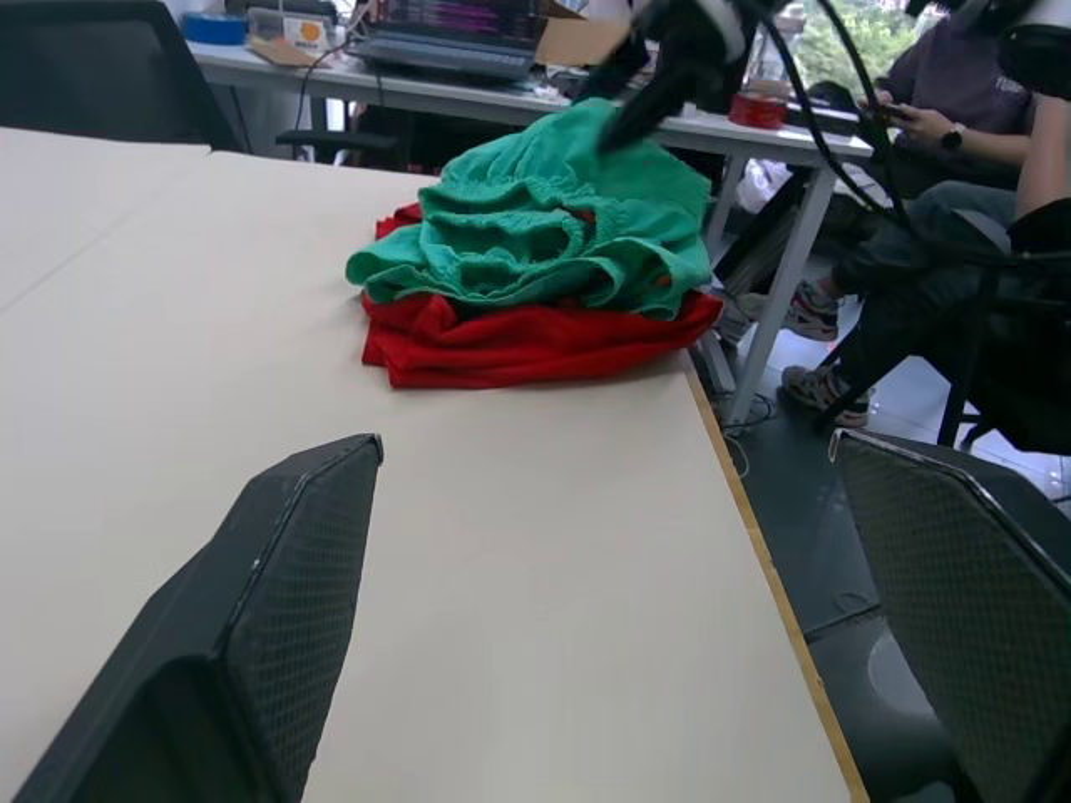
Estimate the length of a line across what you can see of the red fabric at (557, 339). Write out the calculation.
True size ≈ 18.7 cm
Opposite edges: (367, 341), (695, 339)
Size in the image = √((695 − 367)² + (341 − 339)²) = 328 px
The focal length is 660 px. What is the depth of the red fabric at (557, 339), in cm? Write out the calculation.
Depth = focal length × true size ÷ size in the image = 660 × 18.7 ÷ 328 = 37.6 cm
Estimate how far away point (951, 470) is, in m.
0.075
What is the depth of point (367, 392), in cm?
33.6
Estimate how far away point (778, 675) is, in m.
0.228
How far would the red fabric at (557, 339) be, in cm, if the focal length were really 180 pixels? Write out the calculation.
Depth = focal length × true size ÷ size in the image = 180 × 18.7 ÷ 328 = 10.3 cm
